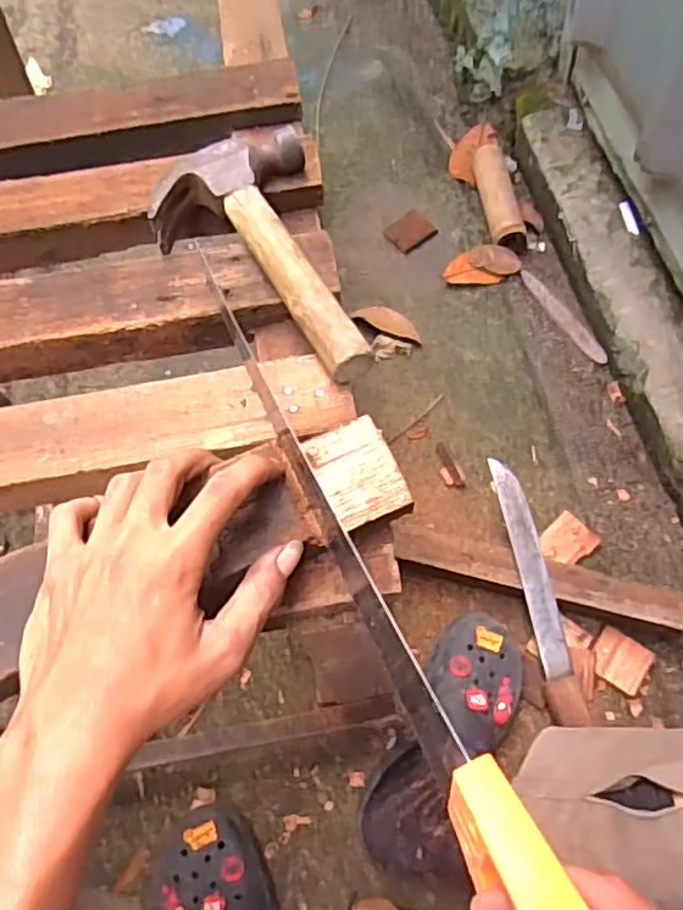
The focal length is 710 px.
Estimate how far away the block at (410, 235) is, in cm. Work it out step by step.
Edge pixels: (391, 244), (428, 218)
True span: about 6.9 cm
Apparent span = sqrt((428 - 391)^2 + (244 - 218)^2) = 45 px
Distance from the camera = focal length * true span / apparent span = 710 * 6.9 / 45 = 108.9 cm
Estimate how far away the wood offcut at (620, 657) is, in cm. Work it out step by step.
Edge pixels: (594, 644), (648, 678)
True span: about 7.0 cm
Apparent span = sqrt((648 - 594)^2 + (678 - 644)^2) = 64 px
Distance from the camera = focal length * true span / apparent span = 710 * 7.0 / 64 = 77.7 cm
